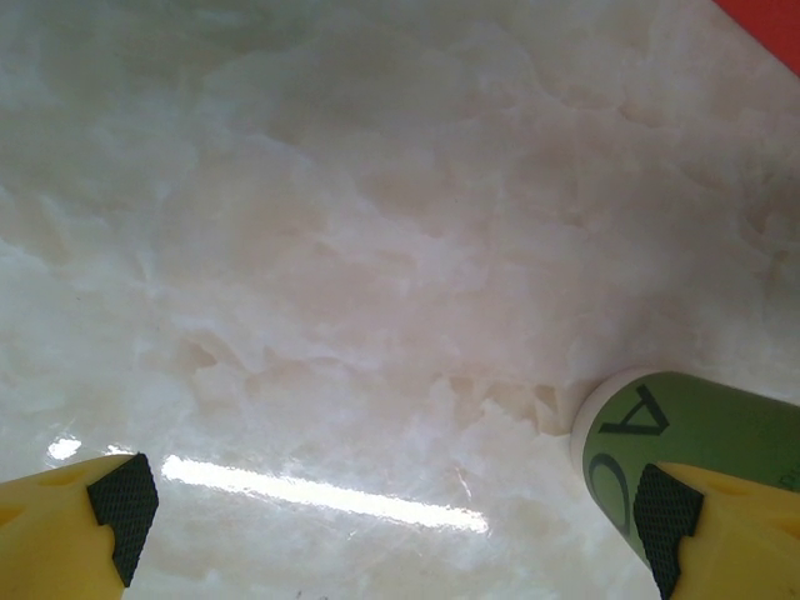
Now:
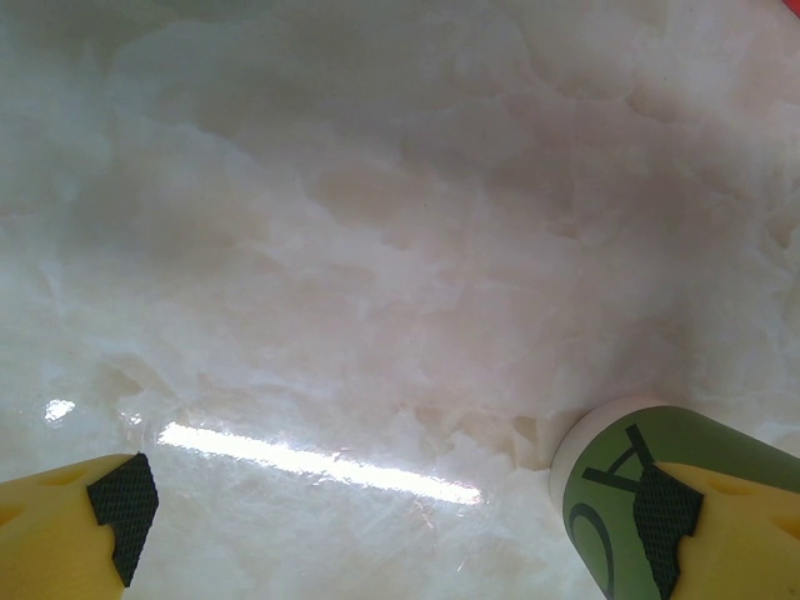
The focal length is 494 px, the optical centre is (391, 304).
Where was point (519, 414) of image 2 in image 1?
[540, 383]
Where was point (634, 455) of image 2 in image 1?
[645, 406]
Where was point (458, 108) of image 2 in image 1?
[480, 118]
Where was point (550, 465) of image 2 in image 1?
[570, 430]
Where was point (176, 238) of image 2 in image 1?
[249, 229]
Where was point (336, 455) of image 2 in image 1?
[382, 422]
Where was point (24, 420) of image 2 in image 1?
[116, 390]
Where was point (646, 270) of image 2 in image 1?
[644, 254]
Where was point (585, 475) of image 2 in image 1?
[603, 429]
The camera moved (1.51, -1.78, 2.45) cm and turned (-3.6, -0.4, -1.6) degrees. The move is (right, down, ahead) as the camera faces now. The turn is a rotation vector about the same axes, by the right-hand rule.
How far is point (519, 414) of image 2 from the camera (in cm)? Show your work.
In image 1: (540, 383)
Lens distortion: small
Without the rotation = (540, 383) rotated by (3.6, 0.4, 1.6) degrees = (541, 356)
Disparity in y = 356 - 414 = -58 px
Pixels from centre = 356 - 304 = 52 px
Depth = (focal length · move down - pixels from centre · move ahead) / disparity = (494 · (-1.78) - 52 · 2.45) / (-58) = (-879.32 - 127.4) / (-58) = -1006.72 / (-58) = 17.4 cm
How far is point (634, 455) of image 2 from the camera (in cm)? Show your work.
In image 1: (645, 406)
Lens distortion: small
Without the rotation = (645, 406) rotated by (3.6, 0.4, 1.6) degrees = (644, 381)
Disparity in y = 381 - 455 = -74 px
Pixels from centre = 381 - 304 = 77 px
Depth = (focal length · move down - pixels from centre · move ahead) / disparity = (494 · (-1.78) - 77 · 2.45) / (-74) = (-879.32 - 188.65) / (-74) = -1067.97 / (-74) = 14.4 cm
